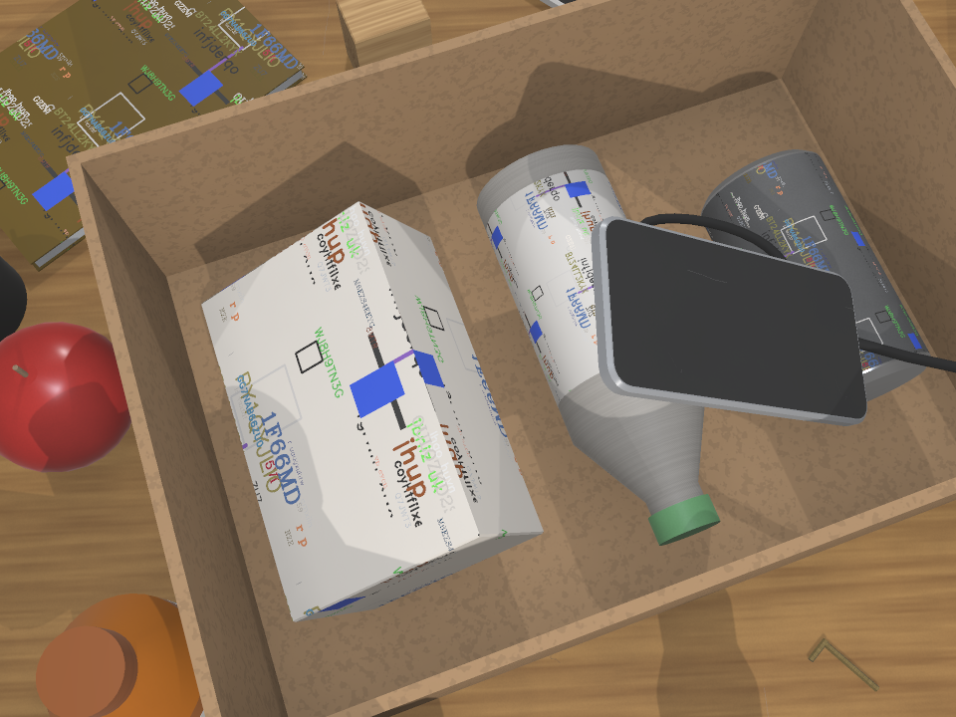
please estimate depth for the bottle at (120, 662)
Use centimeters.
Maybe 32.5 centimetres.
Looking at this photo, what's the depth of the phone at (723, 327), in centimeters?
Roughly 38.1 centimetres from the viewpoint.
How far is the hex key at (843, 660) from me, looking through this camera, in centimeters?
Approximately 45.2 centimetres.
Compared to the box at (364, 417), how much farther from the lens is the surface at (234, 92), in centimeters?
Around 14.8 centimetres, I think.
what is distance of the surface at (724, 706) to the camera
Use centimeters.
Approximately 44.8 centimetres.
What's the as-the-crow-flies distance from the phone at (723, 327) to the bottle at (120, 662), in centimeters?
About 25.4 centimetres apart.
If I'm looking through this camera, how far away is the surface at (272, 493), in centimeters?
Maybe 42.1 centimetres.
